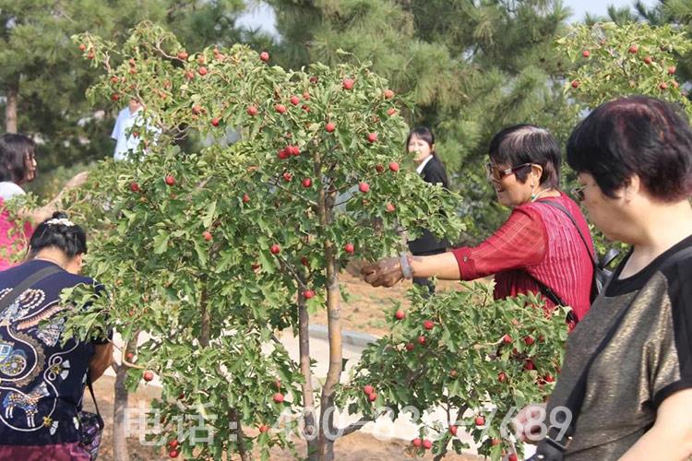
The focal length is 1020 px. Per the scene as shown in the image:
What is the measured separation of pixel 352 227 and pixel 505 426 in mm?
739

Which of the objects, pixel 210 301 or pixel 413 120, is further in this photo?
pixel 413 120

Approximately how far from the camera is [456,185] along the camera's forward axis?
36.5 feet

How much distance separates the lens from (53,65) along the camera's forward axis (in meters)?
12.6

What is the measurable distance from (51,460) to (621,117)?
245 centimetres

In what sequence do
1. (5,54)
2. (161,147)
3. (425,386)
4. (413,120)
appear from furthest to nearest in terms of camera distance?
1. (5,54)
2. (413,120)
3. (161,147)
4. (425,386)

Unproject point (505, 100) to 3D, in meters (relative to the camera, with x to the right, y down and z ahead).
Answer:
(1.64, -1.34, 10.52)

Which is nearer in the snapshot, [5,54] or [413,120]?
[413,120]

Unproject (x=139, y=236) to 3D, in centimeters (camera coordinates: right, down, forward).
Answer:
(-63, 2, 314)

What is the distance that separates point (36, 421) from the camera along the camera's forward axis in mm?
3422

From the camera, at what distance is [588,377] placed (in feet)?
5.80

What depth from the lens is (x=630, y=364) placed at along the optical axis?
1.70 m

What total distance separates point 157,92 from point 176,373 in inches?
68.8

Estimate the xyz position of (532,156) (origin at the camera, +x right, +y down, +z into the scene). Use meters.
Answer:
(0.57, -0.23, 3.12)

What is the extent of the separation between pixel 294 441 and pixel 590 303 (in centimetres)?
285

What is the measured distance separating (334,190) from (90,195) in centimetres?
187

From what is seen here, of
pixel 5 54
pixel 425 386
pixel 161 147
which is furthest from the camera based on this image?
pixel 5 54

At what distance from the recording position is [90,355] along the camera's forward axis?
3.54 metres

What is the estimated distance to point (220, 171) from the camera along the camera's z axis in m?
3.06

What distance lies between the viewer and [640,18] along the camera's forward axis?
10.7 metres

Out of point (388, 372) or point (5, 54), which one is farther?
point (5, 54)

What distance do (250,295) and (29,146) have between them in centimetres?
238

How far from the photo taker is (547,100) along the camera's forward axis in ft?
35.3
